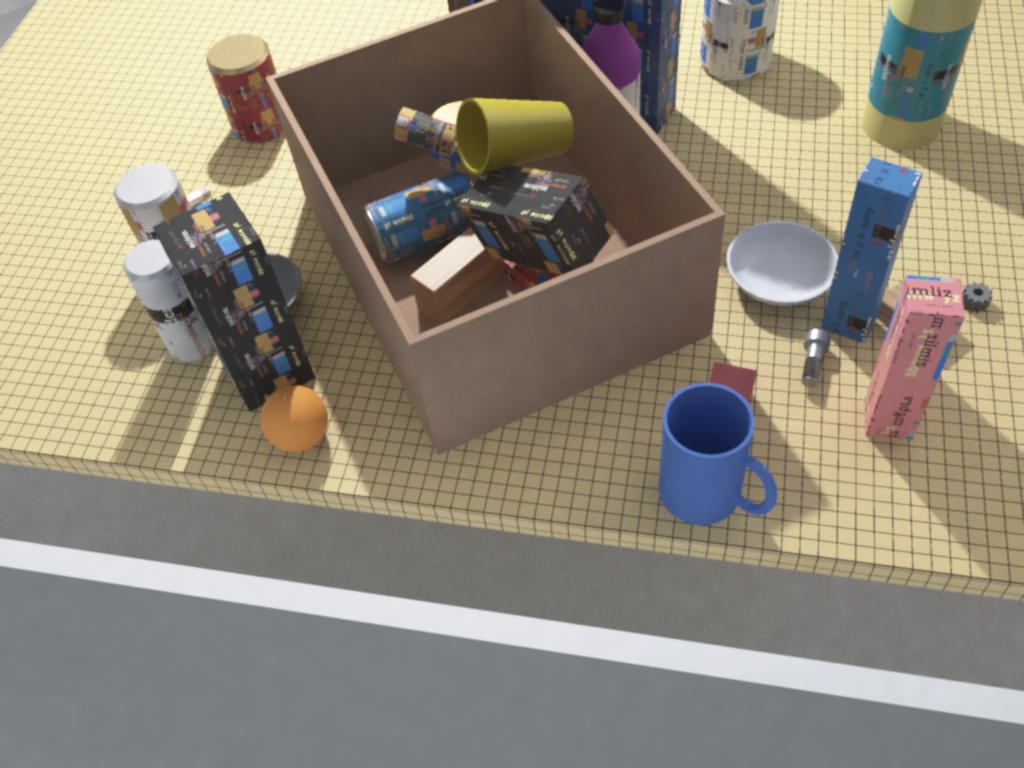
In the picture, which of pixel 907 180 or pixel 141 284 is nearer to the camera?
pixel 907 180

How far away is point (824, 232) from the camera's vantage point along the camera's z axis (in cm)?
111.2

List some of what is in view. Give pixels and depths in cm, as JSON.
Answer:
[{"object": "box", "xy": [236, 298], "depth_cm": 91.9}, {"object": "can", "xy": [245, 86], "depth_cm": 120.0}]

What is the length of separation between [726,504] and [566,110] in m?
0.415

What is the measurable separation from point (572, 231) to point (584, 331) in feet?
0.312

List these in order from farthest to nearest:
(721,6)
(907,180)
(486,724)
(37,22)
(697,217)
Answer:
(37,22)
(721,6)
(697,217)
(907,180)
(486,724)

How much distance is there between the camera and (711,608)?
1712 mm

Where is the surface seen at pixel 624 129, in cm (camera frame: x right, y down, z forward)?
(11.1, -25.0, 102.1)

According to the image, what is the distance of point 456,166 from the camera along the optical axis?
3.614 ft

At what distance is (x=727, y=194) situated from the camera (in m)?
1.157

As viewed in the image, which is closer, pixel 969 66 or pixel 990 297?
pixel 990 297

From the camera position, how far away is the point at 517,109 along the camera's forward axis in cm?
99.2

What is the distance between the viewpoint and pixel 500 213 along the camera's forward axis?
974mm

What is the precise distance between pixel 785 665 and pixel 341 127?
77.4 centimetres

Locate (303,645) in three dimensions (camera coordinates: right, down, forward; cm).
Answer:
(-14.9, 18.6, 74.0)

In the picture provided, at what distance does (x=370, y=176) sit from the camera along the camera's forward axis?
1217mm

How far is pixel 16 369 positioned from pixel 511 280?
52.9cm

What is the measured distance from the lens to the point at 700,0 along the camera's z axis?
1.370 meters
